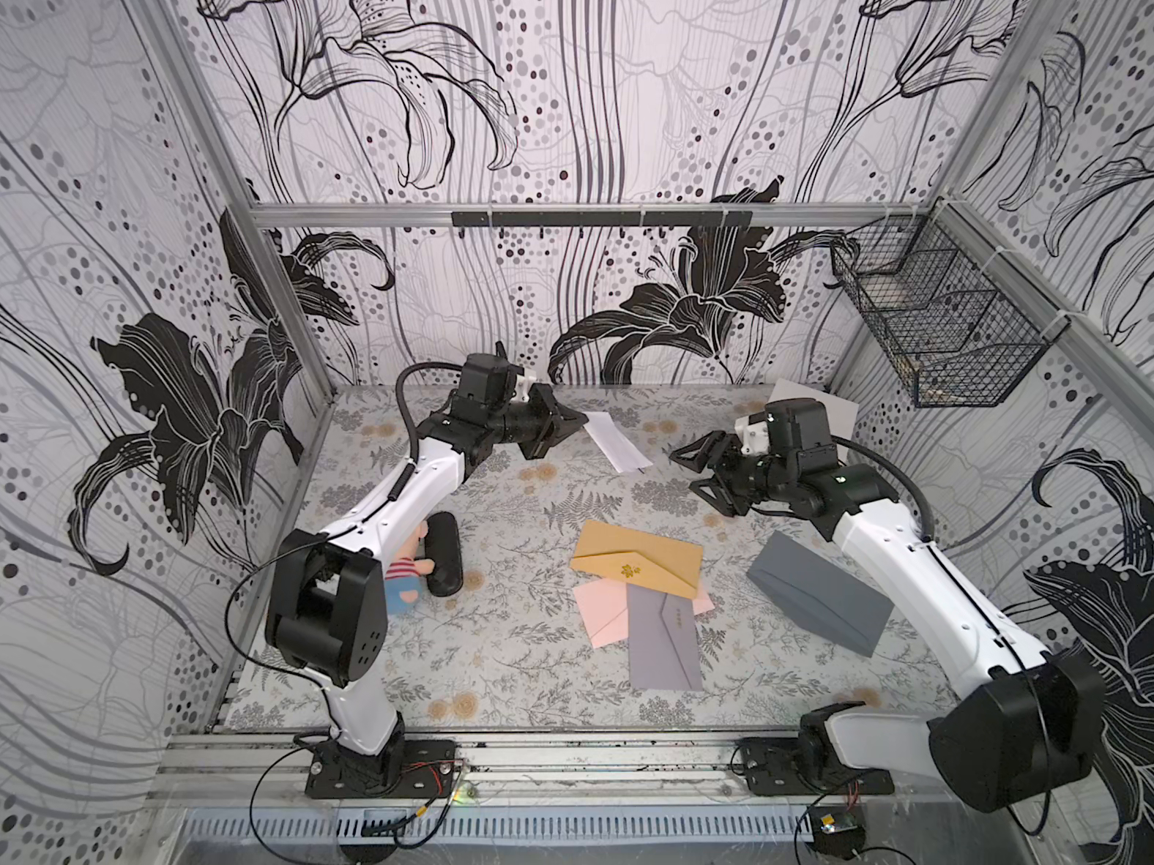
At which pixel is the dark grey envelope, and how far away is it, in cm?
(821, 598), 90.5 cm
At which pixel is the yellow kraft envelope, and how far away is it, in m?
(618, 555), 0.958 m
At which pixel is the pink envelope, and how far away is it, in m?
(603, 602), 0.912 m
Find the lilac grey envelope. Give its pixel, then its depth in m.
(663, 628), 0.869 m
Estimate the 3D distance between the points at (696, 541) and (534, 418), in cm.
43.7
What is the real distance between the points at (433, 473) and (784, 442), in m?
0.405
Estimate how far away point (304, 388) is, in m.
1.188
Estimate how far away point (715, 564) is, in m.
0.956
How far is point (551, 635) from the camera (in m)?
0.877
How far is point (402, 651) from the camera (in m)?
0.863
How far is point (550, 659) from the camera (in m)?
0.852
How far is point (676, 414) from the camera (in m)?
1.181
